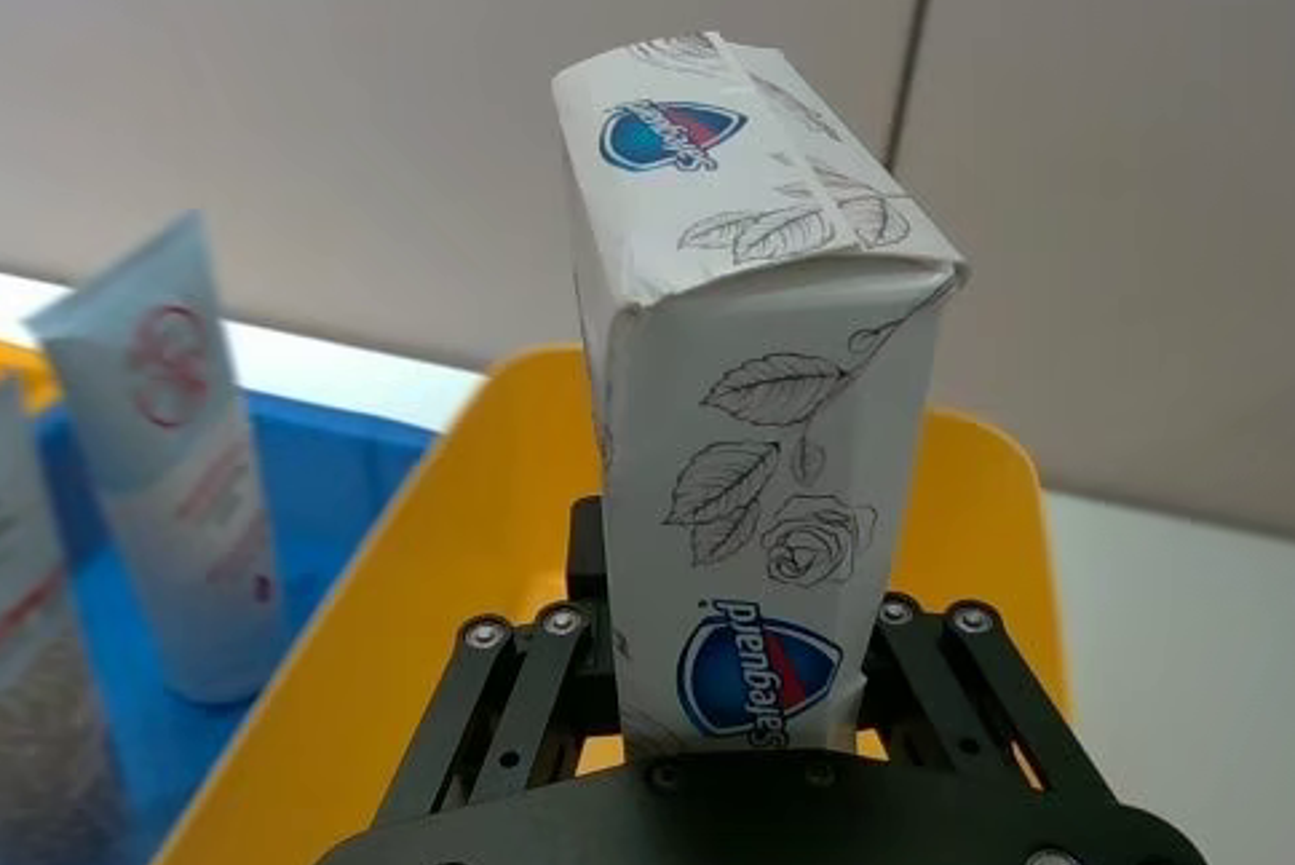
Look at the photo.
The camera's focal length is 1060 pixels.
The red logo at (169, 349): how long in centimeters? 4
Distance of the red logo at (169, 349) from the lens in centimeters? 31
